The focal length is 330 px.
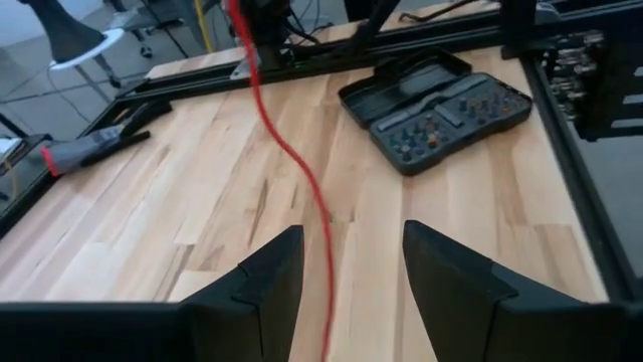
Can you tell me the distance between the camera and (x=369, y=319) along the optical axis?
0.255 meters

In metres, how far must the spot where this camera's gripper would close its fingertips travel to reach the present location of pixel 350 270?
0.187

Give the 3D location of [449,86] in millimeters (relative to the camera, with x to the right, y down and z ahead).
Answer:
(151, -117, 391)

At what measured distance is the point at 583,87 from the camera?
47.8 cm

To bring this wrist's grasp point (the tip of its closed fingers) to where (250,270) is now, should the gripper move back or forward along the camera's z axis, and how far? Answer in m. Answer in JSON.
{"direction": "back", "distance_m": 0.039}

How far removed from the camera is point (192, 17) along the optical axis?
8.551 feet

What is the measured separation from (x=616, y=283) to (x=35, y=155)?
11.079 ft

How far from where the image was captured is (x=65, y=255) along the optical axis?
415 millimetres

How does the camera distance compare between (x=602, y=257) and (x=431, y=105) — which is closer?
(x=602, y=257)

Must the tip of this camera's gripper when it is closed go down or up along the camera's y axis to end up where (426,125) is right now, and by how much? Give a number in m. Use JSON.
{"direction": "up", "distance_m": 0.084}

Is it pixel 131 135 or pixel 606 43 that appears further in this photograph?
pixel 131 135

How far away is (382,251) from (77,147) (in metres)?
0.552

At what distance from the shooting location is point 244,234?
1.154ft

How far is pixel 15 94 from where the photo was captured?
337.7cm

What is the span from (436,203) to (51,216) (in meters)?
0.550

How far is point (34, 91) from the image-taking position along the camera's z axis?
3469 millimetres

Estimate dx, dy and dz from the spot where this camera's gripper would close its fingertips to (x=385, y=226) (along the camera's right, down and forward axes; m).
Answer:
(0.047, 0.021, 0.198)

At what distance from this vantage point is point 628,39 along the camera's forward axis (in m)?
0.406

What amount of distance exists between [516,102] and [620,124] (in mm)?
278

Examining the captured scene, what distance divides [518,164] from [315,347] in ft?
0.819

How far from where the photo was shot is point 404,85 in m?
0.442

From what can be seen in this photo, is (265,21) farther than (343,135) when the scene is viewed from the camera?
Yes

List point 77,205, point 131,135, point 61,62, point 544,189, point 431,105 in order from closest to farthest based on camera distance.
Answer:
point 544,189 < point 431,105 < point 77,205 < point 131,135 < point 61,62

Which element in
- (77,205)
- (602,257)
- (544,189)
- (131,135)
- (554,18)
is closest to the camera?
(602,257)

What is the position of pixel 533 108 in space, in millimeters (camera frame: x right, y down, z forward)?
(230, -83, 353)

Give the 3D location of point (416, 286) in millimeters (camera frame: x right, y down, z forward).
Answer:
(26, 29, 92)

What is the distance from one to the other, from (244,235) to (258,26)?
1.113 ft
